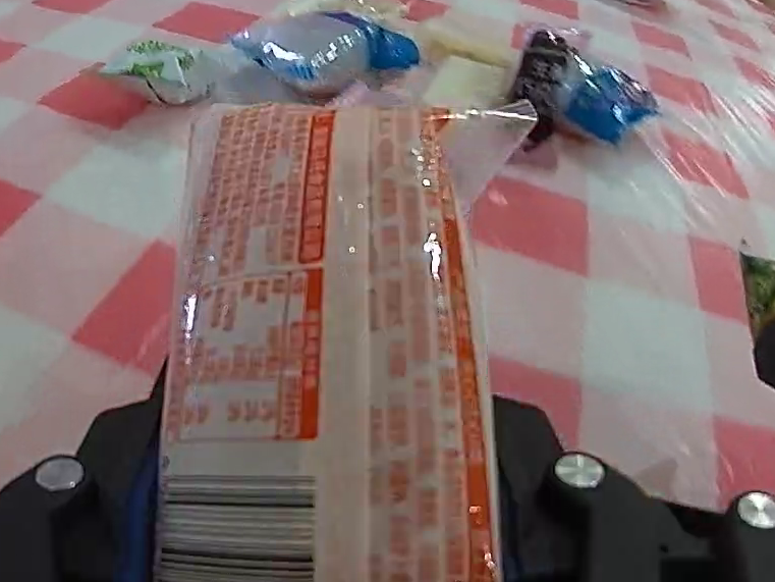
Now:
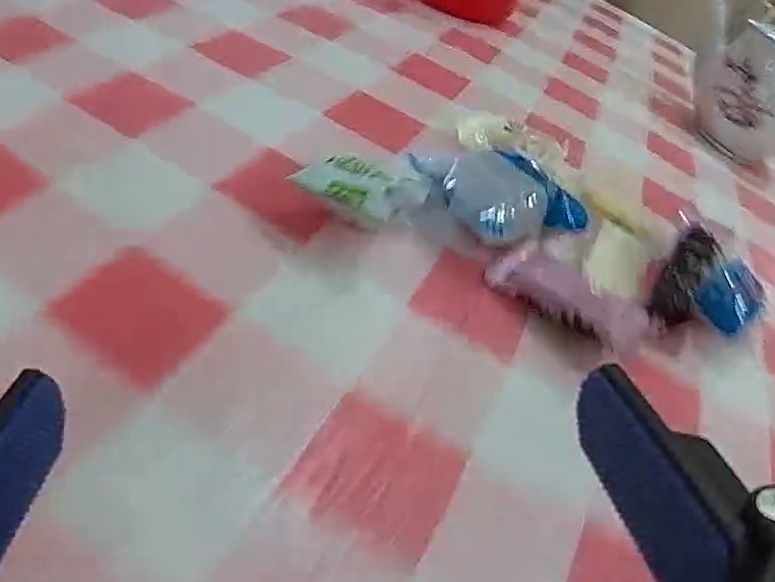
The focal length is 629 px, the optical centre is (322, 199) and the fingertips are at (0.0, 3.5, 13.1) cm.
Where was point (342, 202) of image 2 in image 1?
[141, 79]
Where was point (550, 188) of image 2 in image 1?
[370, 29]
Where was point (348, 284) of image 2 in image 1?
[161, 154]
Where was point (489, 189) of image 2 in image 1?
[304, 42]
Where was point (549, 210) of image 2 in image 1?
[373, 51]
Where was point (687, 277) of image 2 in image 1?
[542, 86]
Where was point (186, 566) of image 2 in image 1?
out of view
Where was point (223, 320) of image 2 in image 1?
[30, 204]
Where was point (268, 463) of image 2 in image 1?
[65, 310]
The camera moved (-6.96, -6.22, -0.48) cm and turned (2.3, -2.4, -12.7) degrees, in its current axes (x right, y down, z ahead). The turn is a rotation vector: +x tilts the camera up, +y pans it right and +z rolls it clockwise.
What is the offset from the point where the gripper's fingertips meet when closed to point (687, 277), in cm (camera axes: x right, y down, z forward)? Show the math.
In image 1: (542, 86)
Lens distortion: too large to triangulate
Depth by eye ≈ 30.2 cm
Right of the camera ≈ 20.1 cm
Down from the camera ≈ 4.3 cm
From the fingertips = (right, down, depth) - fingertips = (20.1, 4.3, 30.2) - (0.0, 3.5, 13.1) = (20.1, 0.8, 17.1) cm
Between the fingers? no
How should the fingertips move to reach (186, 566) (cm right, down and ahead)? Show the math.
In image 1: out of view, so can't triangulate
Depth by eye ≈ 16.8 cm
Right of the camera ≈ -4.2 cm
Down from the camera ≈ 11.4 cm
From the fingertips = (right, down, depth) - fingertips = (-4.2, 11.4, 16.8) - (0.0, 3.5, 13.1) = (-4.2, 7.9, 3.7) cm
Between the fingers? no
